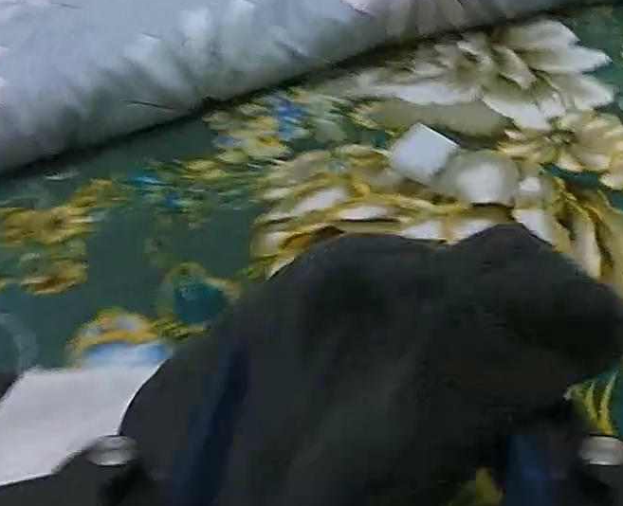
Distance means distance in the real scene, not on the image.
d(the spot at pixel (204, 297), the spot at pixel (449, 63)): 30.2 cm
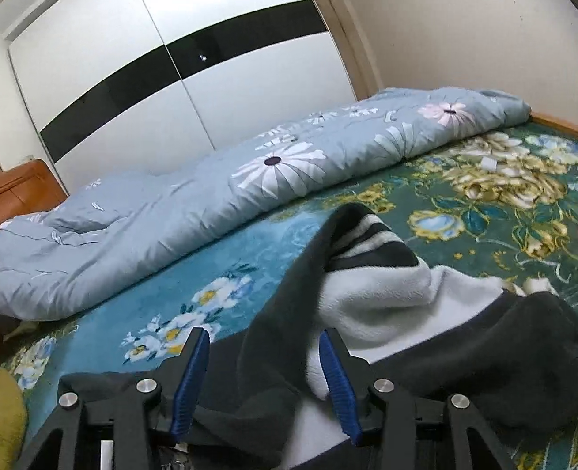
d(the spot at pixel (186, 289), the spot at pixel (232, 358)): 21.4 cm
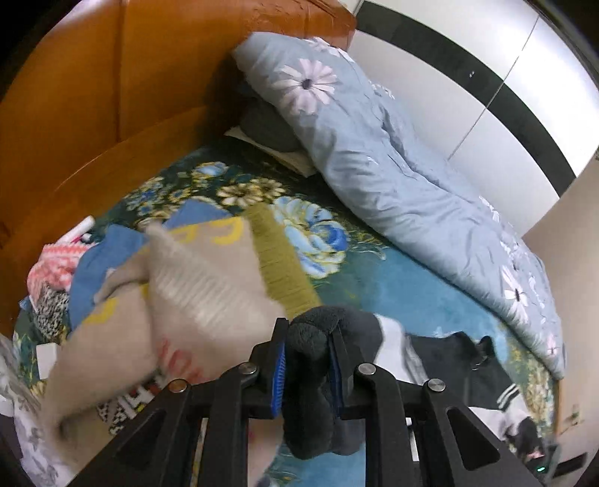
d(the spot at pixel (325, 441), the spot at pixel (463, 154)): 176.2 cm
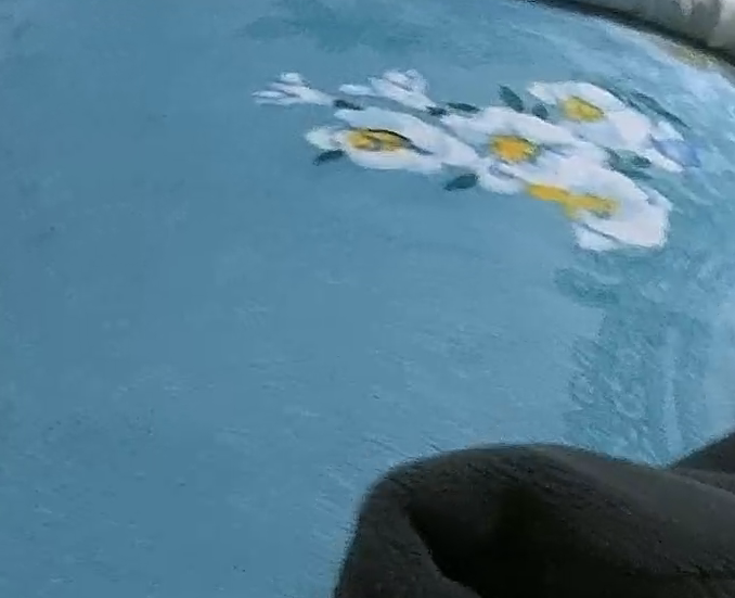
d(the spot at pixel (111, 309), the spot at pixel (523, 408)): 12.8 cm
